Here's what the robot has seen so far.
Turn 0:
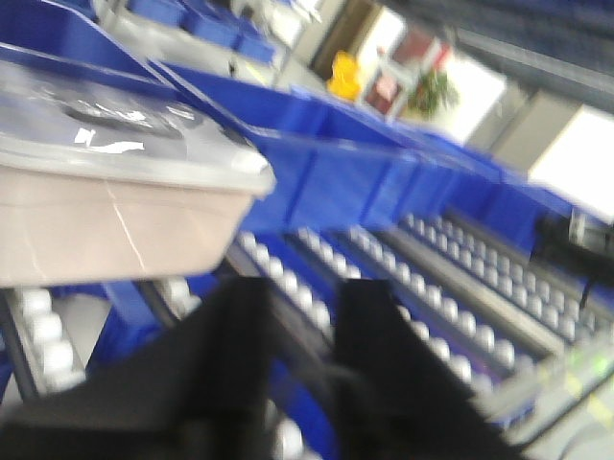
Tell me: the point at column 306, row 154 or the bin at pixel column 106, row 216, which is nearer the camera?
The bin at pixel column 106, row 216
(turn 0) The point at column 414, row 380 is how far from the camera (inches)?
3.3 inches
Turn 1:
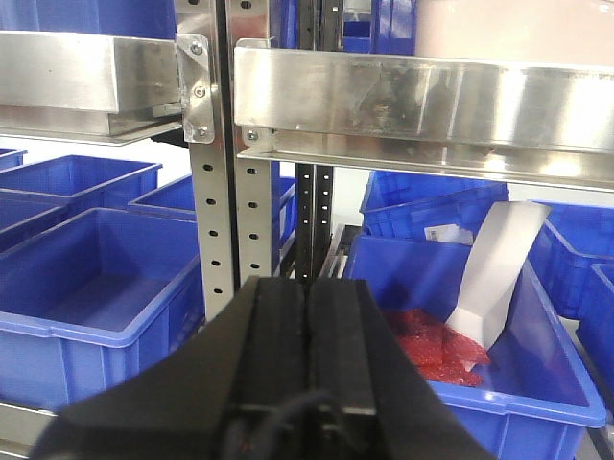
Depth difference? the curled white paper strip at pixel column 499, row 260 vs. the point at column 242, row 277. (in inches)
8.6 inches
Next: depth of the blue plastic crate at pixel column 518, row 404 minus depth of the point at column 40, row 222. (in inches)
-19.5 inches
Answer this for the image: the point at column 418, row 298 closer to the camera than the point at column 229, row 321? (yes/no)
No
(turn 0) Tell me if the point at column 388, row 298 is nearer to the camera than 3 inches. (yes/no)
No
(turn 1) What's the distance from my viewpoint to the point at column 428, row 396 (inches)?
3.0 inches
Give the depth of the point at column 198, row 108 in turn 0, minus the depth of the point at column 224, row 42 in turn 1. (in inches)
7.1 inches
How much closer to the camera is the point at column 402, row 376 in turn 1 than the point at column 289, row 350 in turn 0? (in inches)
19.0 inches
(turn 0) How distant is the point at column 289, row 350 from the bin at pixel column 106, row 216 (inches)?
10.4 inches
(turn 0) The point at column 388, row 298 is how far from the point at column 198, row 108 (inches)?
23.4 inches
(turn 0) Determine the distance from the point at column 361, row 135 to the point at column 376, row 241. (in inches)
9.7 inches
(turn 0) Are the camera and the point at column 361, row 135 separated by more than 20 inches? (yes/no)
Yes
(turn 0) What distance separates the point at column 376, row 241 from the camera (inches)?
38.3 inches
